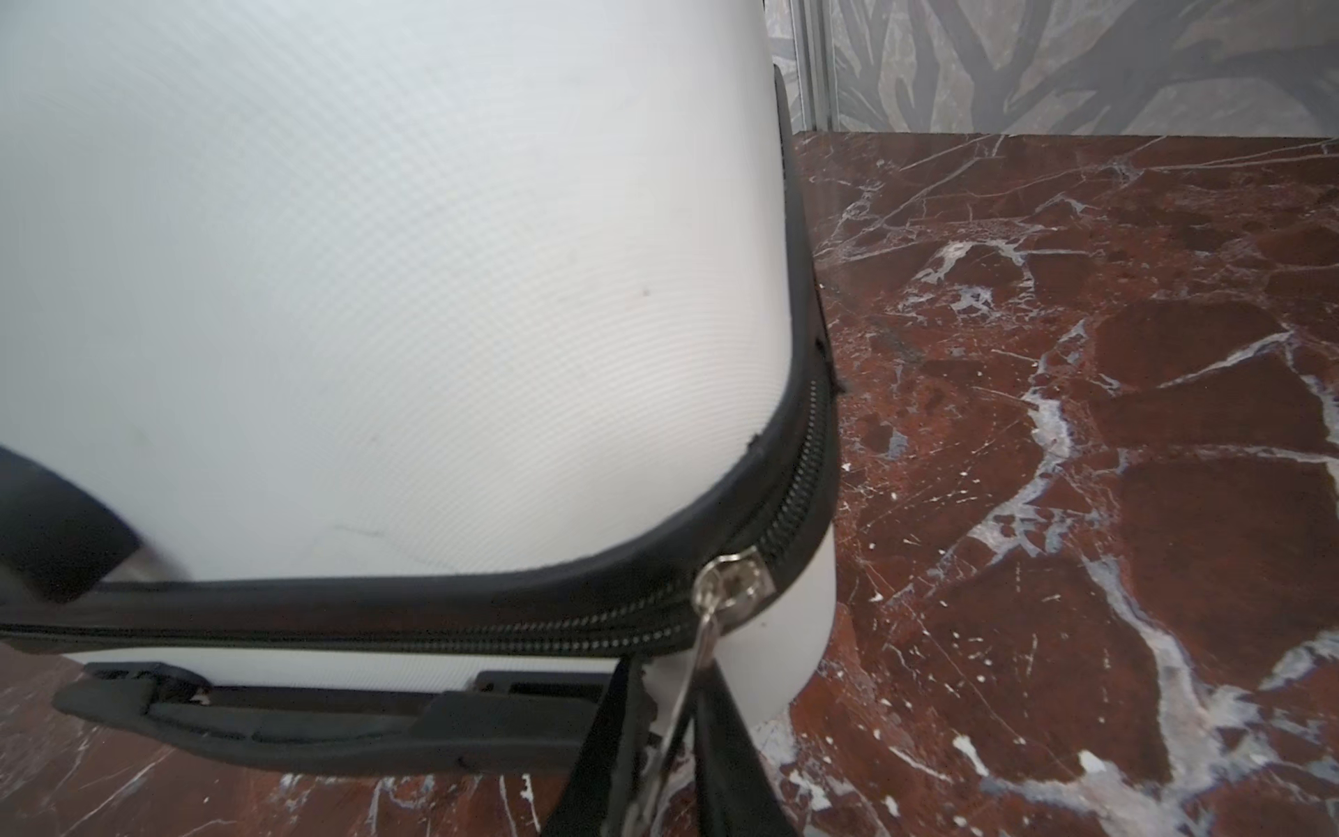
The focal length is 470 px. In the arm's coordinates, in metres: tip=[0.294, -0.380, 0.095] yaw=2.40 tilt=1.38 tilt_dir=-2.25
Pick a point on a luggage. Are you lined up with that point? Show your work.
Luggage: pixel (415, 364)
Spot straight below the gripper: (663, 689)
Gap right in the picture: about -0.010 m
Gap up in the picture: about 0.009 m
Picture right, in the arm's axes = (cos(yaw), sin(yaw)) = (cos(2.40), sin(2.40)) = (-0.737, 0.675)
Picture up, in the arm's axes = (-sin(yaw), cos(yaw)) = (-0.675, -0.737)
Move = gap right * picture right + gap up * picture up = -0.010 * (-0.737, 0.675) + 0.009 * (-0.675, -0.737) = (0.001, -0.013) m
Target = tip + move = (0.294, -0.380) + (0.001, -0.013) = (0.295, -0.393) m
Length of the move = sqrt(0.001^2 + (-0.013)^2) = 0.013 m
Lined up (within 0.02 m)? 0.013 < 0.02, so yes
